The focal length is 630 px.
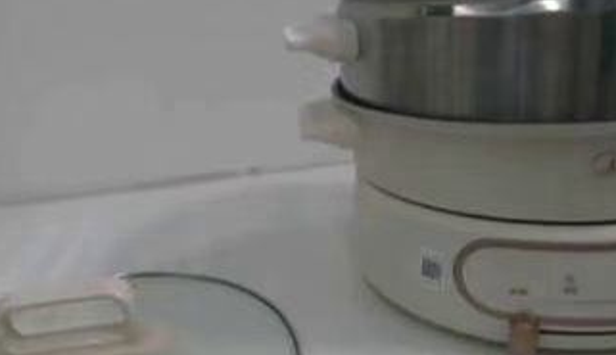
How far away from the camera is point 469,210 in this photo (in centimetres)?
37.2

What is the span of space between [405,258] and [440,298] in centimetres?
3.4

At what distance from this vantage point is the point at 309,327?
1.442ft

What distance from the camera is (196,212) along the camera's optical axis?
663mm

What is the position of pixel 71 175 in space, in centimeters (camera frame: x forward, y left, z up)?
(74.2, 28.3, 0.2)

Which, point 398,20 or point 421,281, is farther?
point 421,281

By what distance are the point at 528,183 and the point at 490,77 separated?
61mm

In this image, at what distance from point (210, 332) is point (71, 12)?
426 mm

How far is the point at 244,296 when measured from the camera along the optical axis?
1.593 ft

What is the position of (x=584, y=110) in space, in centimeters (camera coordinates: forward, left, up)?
(32.6, -13.8, 3.3)

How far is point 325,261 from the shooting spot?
1.745 ft

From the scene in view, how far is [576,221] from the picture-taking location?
1.146 feet

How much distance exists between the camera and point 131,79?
0.718 meters

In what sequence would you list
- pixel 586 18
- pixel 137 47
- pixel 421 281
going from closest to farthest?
pixel 586 18
pixel 421 281
pixel 137 47

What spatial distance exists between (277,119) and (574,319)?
46.1 cm

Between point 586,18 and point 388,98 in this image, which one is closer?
point 586,18

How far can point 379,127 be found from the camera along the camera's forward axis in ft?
1.318

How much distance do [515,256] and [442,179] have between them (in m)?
0.060

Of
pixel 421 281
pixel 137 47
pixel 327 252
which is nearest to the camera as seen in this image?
pixel 421 281

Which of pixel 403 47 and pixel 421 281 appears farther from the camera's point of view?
pixel 421 281

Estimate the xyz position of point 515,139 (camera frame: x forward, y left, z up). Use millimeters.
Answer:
(342, -109, 20)

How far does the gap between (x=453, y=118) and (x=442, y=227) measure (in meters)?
0.070

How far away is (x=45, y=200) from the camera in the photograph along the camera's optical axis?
741 millimetres
